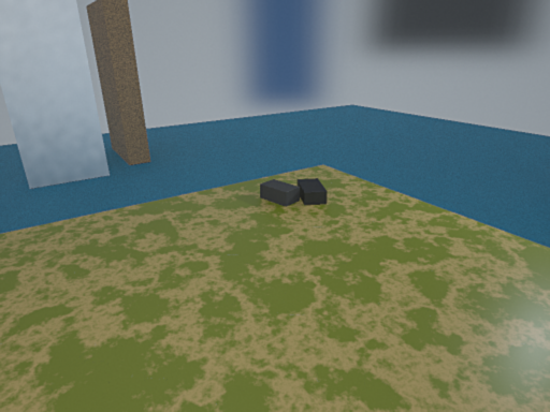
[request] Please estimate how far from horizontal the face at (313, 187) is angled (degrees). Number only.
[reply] 2
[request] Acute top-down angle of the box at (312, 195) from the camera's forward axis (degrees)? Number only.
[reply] 7
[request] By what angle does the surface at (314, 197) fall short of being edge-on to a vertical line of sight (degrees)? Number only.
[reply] 1
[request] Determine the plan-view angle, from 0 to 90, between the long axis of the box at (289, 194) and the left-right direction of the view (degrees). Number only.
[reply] 43
